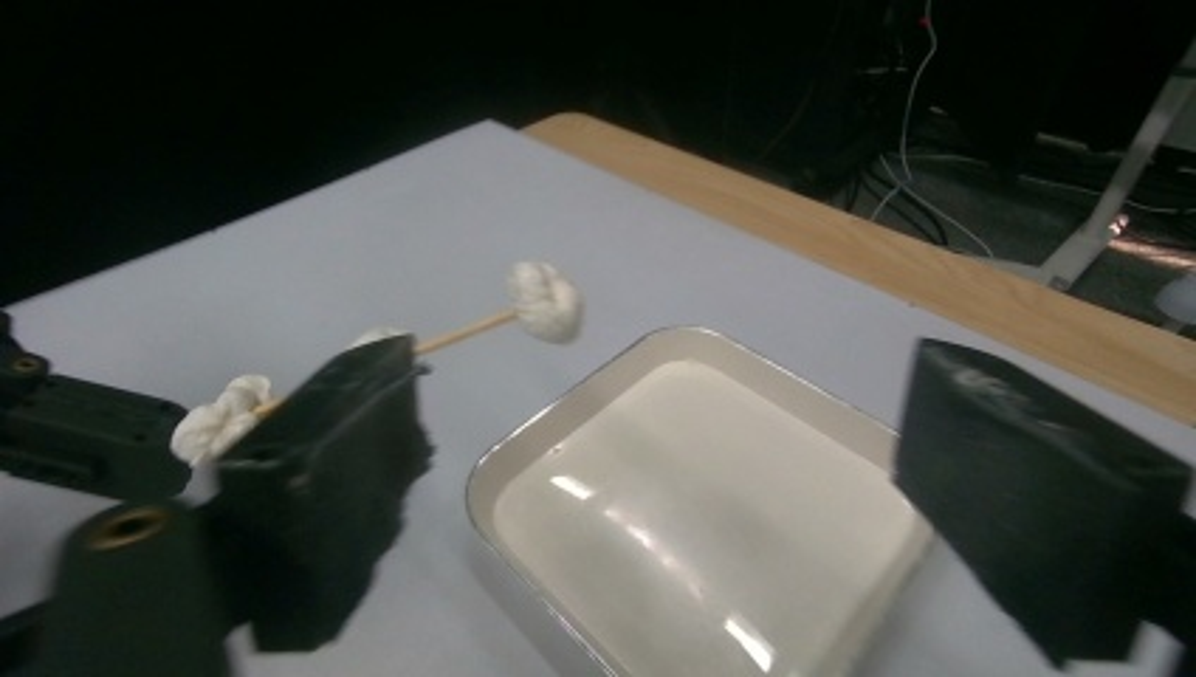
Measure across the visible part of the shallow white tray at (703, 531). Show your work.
True size ~ 15.2 cm
Opposite edges: (522, 427), (870, 636)
Size in the image = sqrt((870 - 522)**2 + (636 - 427)**2) = 406 px
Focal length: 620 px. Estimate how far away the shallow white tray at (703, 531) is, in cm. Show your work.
Distance from the camera = focal length * true size / size in the image = 620 * 15.2 / 406 = 23.2 cm
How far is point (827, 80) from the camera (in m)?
1.396
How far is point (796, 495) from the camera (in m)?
0.253
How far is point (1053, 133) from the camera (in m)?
1.532
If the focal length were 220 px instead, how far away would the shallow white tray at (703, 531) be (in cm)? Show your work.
Distance from the camera = focal length * true size / size in the image = 220 * 15.2 / 406 = 8.2 cm
